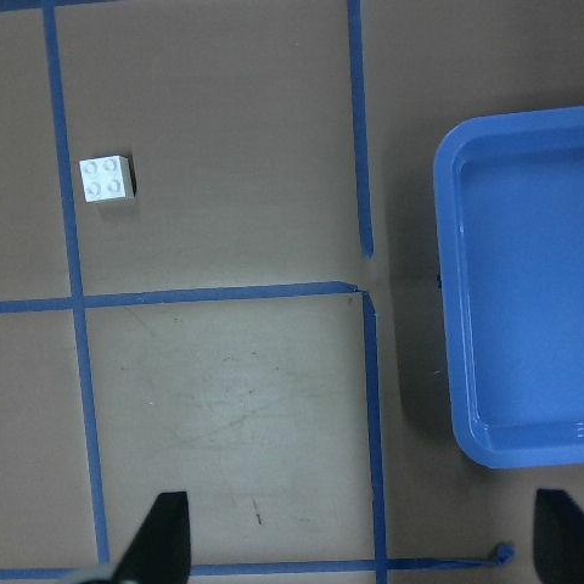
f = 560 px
For alignment with the shallow rectangular blue plastic tray at <573, 209>, the direction of travel is right.
